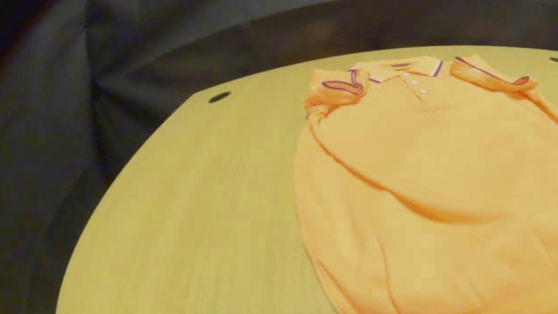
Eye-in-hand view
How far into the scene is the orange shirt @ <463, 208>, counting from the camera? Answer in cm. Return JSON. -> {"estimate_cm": 17.3}
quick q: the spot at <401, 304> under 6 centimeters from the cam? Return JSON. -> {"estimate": false}
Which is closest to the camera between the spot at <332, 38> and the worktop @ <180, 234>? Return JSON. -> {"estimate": "worktop @ <180, 234>"}
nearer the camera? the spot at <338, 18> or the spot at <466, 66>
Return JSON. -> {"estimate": "spot at <466, 66>"}
